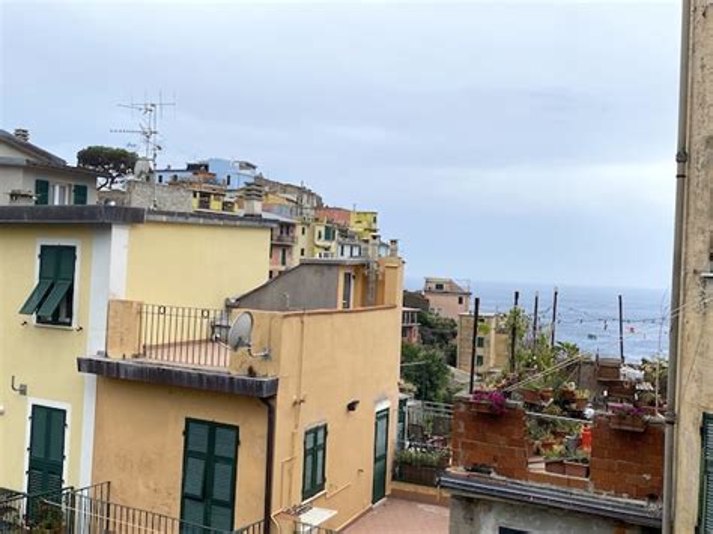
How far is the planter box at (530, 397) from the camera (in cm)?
1042.2
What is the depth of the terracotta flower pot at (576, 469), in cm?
880.5
